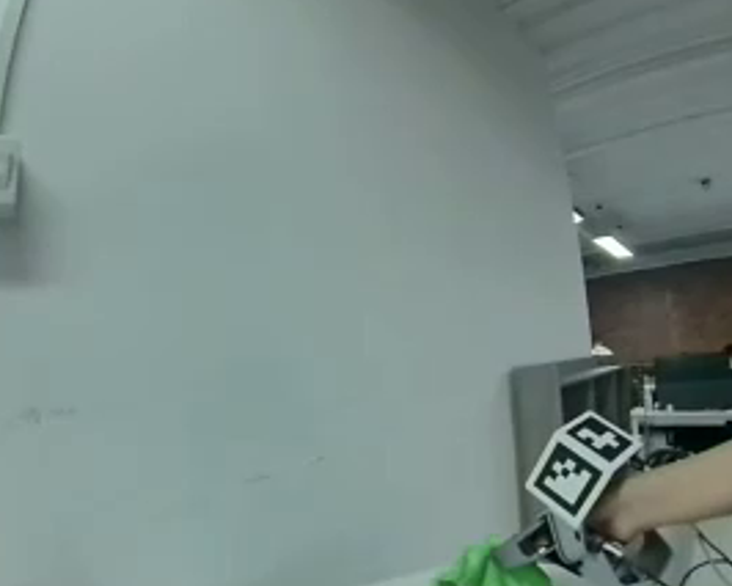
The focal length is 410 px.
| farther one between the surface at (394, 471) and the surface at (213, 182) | surface at (394, 471) |
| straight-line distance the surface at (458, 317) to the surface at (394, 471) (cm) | 41.3 |
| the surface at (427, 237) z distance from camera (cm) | 95.9 |
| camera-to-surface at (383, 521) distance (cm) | 68.7 |
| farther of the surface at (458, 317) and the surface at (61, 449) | surface at (458, 317) |
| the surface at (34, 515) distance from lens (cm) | 35.3 |
